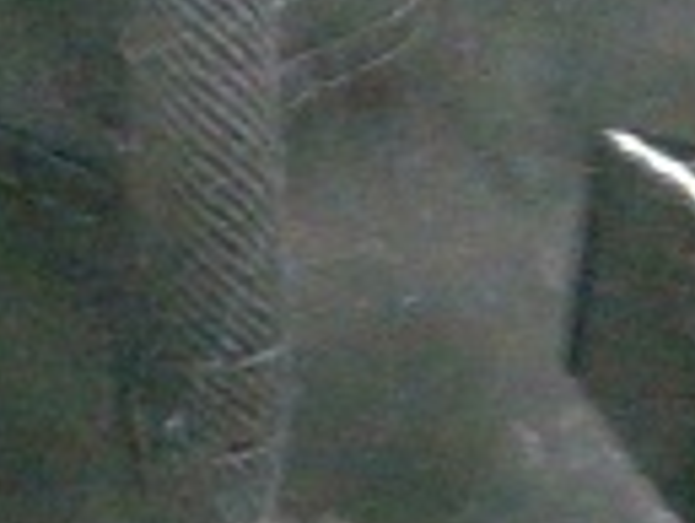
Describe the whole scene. This is a dim, blurry close-up of a mottled grey-green surface. An upright band with fine diagonal lines runs down the left side, with a few thin pale lines near it. On the right is a darker area with an angled edge and a bright white streak near its top.
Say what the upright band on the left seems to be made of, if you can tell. Unclear, perhaps woven or ribbed material
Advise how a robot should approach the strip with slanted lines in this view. Slowly and gently, after getting a clearer view
What distance separates the spot @ (191,137) from the camera (cm)? 5.9cm
